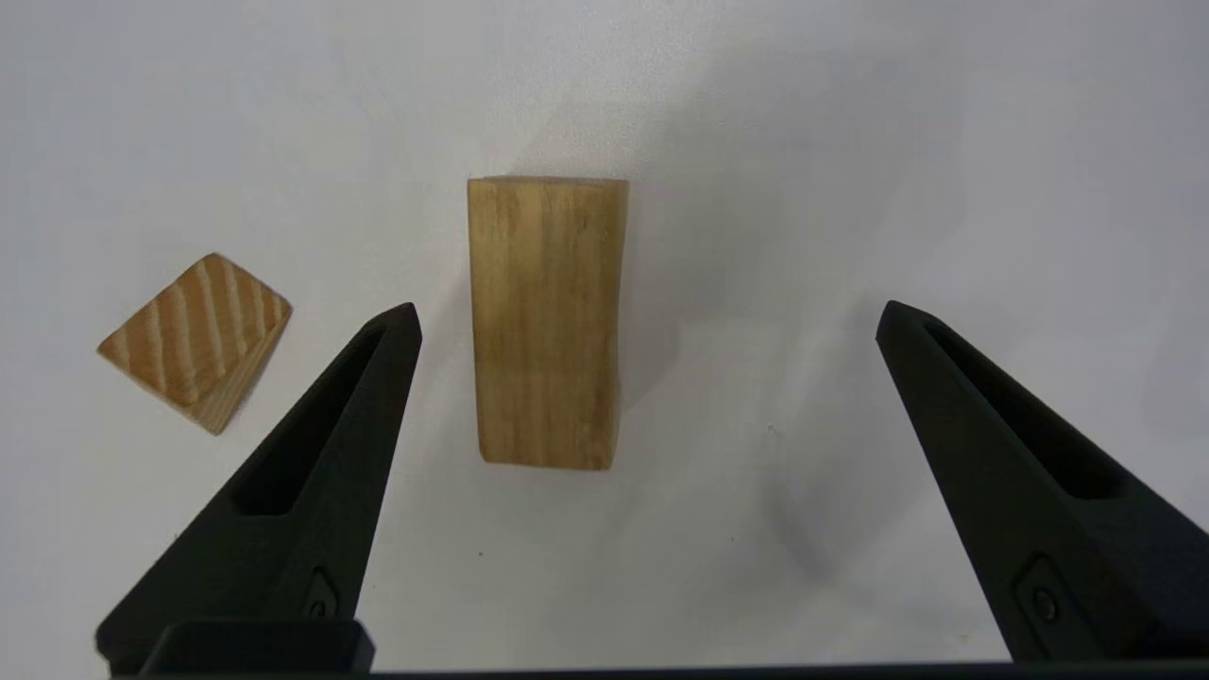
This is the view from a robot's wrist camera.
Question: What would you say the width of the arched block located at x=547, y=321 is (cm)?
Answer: Looks like 3.0 centimeters.

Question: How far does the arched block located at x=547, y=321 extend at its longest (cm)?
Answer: I make the arched block located at x=547, y=321 about 6.0 centimeters.

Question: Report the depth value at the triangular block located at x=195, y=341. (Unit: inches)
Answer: 5.7 inches or so.

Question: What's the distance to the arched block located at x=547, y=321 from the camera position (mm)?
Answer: Roughly 122 millimeters from the viewpoint.

